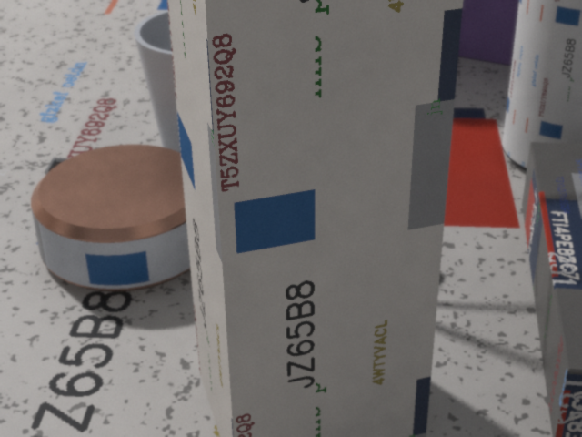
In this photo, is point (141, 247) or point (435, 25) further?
point (141, 247)

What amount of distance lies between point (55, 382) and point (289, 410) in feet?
0.38

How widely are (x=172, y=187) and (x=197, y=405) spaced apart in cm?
11.6

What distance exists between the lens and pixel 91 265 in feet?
1.43

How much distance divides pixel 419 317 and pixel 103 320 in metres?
0.16

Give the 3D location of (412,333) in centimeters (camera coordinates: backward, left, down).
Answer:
(-33.3, -4.1, 3.9)

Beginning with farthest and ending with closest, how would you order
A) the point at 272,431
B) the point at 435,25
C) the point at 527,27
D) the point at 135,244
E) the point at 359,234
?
1. the point at 527,27
2. the point at 135,244
3. the point at 272,431
4. the point at 359,234
5. the point at 435,25

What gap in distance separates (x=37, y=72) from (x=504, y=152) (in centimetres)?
31.3

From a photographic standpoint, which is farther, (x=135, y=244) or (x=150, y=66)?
(x=150, y=66)

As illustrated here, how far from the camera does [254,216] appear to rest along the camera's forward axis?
11.37 inches

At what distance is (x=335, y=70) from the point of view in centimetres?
27.1

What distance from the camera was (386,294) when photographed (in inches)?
12.60

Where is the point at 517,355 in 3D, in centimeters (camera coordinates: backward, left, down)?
(-40.8, -9.5, 5.7)

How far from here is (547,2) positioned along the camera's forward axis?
47.7 centimetres

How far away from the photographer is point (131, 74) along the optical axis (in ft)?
2.13

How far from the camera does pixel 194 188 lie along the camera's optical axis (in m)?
0.33

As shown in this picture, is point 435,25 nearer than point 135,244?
Yes

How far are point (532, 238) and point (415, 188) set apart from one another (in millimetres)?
174

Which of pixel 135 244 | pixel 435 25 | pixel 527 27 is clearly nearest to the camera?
pixel 435 25

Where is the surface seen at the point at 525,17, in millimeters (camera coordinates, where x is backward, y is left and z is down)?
(-496, -119, -102)

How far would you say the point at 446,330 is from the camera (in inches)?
16.65

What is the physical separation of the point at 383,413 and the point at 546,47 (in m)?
0.23

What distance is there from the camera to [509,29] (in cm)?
63.6
